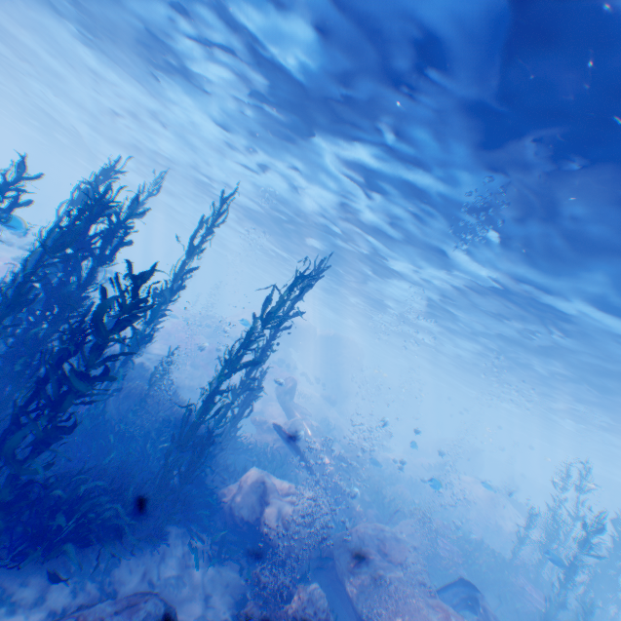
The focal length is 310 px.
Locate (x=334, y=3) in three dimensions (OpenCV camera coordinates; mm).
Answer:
(549, -6893, 7009)

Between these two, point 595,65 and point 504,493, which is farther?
point 504,493

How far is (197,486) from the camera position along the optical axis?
9.88 m

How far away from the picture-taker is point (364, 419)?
119 ft

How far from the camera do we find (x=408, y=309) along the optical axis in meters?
25.6

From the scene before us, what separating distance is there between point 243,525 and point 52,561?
15.8ft

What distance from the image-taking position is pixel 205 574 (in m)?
8.05

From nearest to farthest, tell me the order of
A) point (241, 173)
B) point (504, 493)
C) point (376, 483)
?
point (241, 173) → point (376, 483) → point (504, 493)

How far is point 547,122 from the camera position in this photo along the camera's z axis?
693 cm

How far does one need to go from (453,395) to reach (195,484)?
2571 inches

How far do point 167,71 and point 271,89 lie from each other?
5655mm

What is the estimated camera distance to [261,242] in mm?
31346

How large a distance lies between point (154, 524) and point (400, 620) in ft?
21.3

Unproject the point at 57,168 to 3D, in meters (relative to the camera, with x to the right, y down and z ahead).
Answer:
(-56.75, -31.90, 69.84)

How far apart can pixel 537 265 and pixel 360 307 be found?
23435 mm

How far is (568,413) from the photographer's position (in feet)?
95.3

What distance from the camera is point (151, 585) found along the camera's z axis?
22.8ft

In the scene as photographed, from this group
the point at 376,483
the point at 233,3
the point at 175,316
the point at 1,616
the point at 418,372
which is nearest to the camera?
the point at 1,616

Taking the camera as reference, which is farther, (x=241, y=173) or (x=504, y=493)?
(x=504, y=493)

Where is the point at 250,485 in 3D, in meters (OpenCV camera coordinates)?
(-1.92, 5.56, 9.93)

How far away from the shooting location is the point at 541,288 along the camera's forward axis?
1286cm

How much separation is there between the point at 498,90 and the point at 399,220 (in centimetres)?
713
